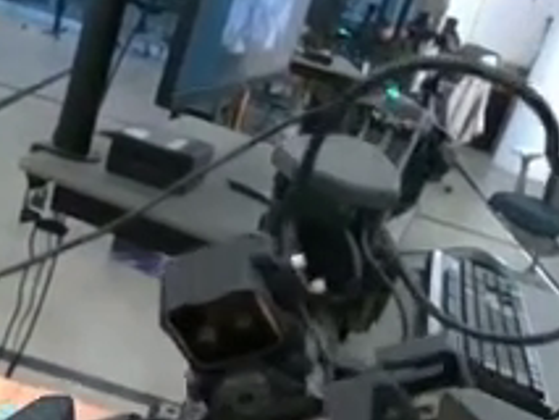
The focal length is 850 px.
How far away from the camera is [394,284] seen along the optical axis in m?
0.46

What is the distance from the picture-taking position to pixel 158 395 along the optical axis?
99.87 inches

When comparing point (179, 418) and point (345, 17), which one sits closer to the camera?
point (179, 418)

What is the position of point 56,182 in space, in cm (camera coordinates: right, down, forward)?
(-27.5, -3.4, 102.4)

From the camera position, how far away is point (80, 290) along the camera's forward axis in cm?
306.5

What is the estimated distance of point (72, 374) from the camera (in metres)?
2.49

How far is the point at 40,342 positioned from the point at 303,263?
2329 millimetres

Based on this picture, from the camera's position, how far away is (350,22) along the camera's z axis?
513.9 cm

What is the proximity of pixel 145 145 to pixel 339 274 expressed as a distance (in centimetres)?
67.0

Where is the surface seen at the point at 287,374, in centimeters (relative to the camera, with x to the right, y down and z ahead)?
(0.3, 7.3, 37.9)

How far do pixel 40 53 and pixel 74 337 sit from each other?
11.043 ft

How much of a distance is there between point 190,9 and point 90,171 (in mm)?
258

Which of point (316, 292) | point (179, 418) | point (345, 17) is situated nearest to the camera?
point (179, 418)

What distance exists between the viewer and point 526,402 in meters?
0.96

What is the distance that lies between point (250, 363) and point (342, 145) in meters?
0.14

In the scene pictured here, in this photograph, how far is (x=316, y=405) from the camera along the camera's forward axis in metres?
0.37

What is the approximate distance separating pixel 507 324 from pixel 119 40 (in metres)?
0.62

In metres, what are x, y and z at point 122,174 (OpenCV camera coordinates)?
(-0.202, -0.044, 1.071)

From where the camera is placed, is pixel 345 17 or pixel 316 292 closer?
pixel 316 292

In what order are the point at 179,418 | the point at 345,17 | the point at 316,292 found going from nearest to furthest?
1. the point at 179,418
2. the point at 316,292
3. the point at 345,17

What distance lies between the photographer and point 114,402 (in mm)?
2423

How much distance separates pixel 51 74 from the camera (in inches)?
215.51
